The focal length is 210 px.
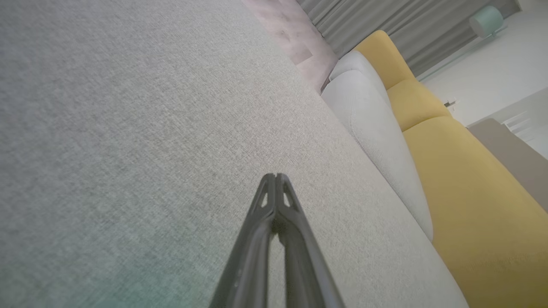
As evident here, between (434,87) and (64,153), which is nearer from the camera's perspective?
(64,153)

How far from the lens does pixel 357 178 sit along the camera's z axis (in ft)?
0.980

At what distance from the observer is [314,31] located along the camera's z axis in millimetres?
2848

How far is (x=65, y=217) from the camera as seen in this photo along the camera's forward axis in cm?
8.8

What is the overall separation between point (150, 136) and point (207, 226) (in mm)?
64

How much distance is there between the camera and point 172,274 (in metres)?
0.106

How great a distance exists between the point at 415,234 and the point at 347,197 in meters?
0.222

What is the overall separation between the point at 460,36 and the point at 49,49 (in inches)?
156.06

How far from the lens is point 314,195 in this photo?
20.5cm

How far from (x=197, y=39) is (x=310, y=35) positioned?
111.81 inches

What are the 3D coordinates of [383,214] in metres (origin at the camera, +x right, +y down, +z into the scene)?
(0.157, 0.071, 0.302)

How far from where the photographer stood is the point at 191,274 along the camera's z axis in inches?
4.37

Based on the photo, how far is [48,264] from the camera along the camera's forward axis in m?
0.080

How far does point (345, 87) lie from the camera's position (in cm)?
103.5

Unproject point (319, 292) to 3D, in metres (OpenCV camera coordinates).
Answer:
(0.011, 0.031, 0.051)

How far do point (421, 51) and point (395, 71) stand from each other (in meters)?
0.952

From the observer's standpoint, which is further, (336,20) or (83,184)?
(336,20)

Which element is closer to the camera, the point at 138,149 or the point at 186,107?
the point at 138,149

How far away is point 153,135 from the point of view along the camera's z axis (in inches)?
4.97

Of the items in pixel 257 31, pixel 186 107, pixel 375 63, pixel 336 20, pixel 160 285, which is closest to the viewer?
pixel 160 285

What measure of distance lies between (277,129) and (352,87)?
0.941 meters

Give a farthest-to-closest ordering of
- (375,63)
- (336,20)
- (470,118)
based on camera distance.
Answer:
(336,20) → (375,63) → (470,118)

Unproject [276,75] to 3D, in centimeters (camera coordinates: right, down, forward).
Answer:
(0.2, -12.0, 27.8)
